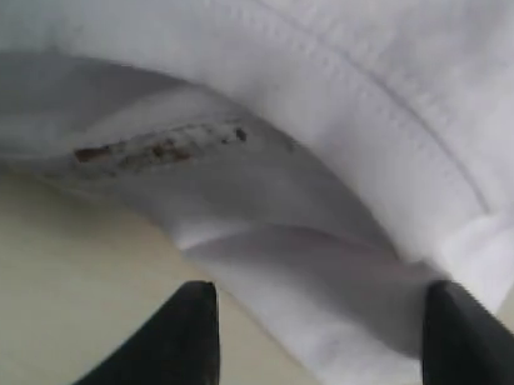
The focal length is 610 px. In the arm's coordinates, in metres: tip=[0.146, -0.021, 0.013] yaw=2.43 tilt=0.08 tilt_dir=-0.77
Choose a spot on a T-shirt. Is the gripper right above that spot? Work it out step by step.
T-shirt: pixel (345, 318)
Where the gripper would land: (331, 276)
Gap right in the image ≈ 0.003 m
Gap up in the image ≈ -0.012 m
Image right, in the arm's axes = (cos(yaw), sin(yaw)) = (cos(2.43), sin(2.43)) = (-0.757, 0.653)
Image up, in the arm's axes = (-sin(yaw), cos(yaw)) = (-0.653, -0.757)
Move = gap right × image right + gap up × image up = 0.003 × (-0.757, 0.653) + (-0.012) × (-0.653, -0.757) = (0.006, 0.011) m
New position = tip + move = (0.146, -0.021) + (0.006, 0.011) = (0.152, -0.010) m
Length of the move = √(0.006² + 0.011²) = 0.013 m
Lined up (within 0.02 m)? 0.013 < 0.02, so yes
